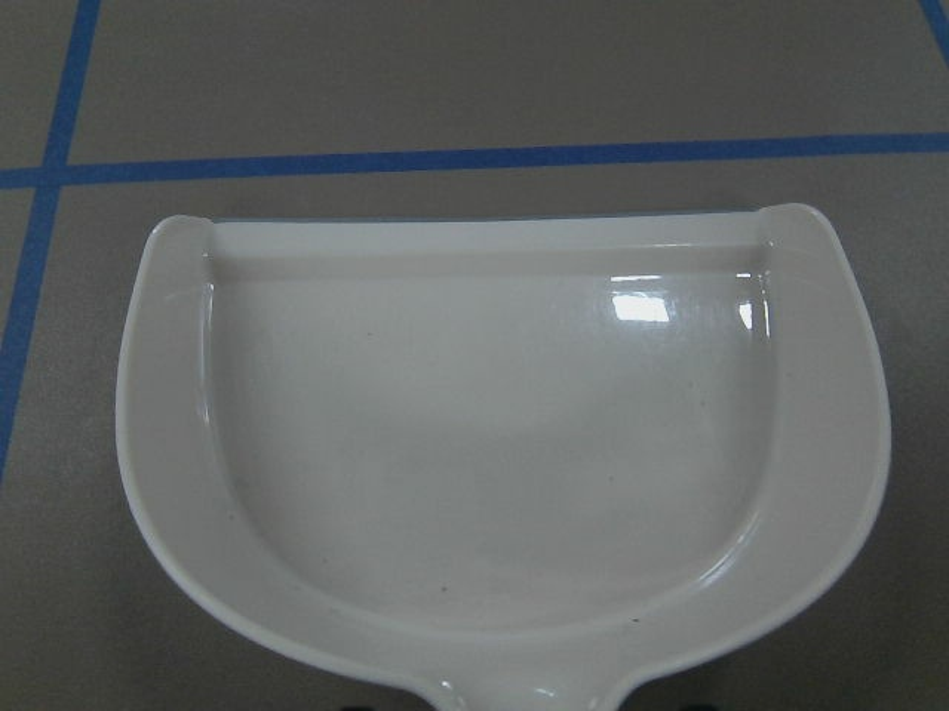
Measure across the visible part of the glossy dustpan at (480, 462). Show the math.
True span: about 23.1 cm
Edge pixels: (122, 470), (887, 453)
Span in pixels = sqrt((887 - 122)^2 + (470 - 453)^2) = 765 px
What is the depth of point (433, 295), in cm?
25.7
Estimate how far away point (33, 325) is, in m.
0.254
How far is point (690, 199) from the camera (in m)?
0.280
